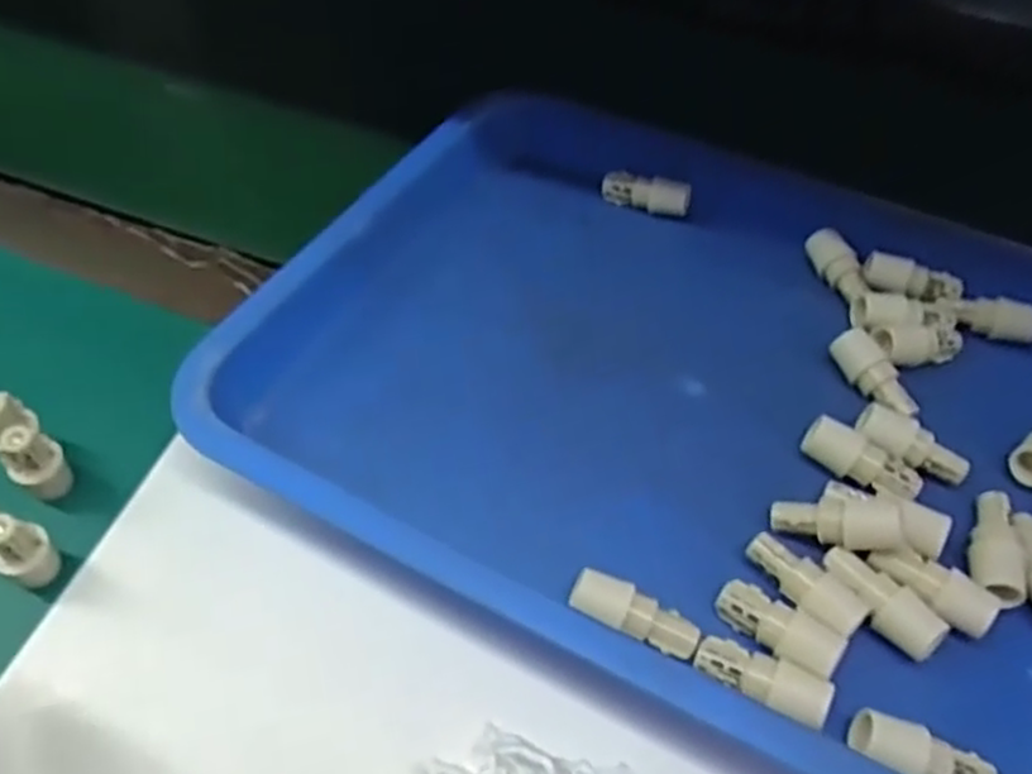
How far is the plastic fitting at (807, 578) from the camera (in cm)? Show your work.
Edges: (748, 543), (860, 626)
Real size ≈ 6.1 cm
Size in pixels = √((860 − 748)² + (626 − 543)²) = 139 px
Focal length ≈ 870 px
Distance = focal length × real size / size in pixels = 870 × 6.1 / 139 = 38.2 cm
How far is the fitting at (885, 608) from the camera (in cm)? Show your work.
Edges: (824, 556), (938, 646)
Real size ≈ 6.3 cm
Size in pixels = √((938 − 824)² + (646 − 556)²) = 145 px
Distance = focal length × real size / size in pixels = 870 × 6.3 / 145 = 37.8 cm
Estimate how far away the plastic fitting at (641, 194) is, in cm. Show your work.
Edges: (601, 186), (690, 201)
Real size ≈ 5.8 cm
Size in pixels = √((690 − 601)² + (201 − 186)²) = 90 px
Distance = focal length × real size / size in pixels = 870 × 5.8 / 90 = 56.1 cm
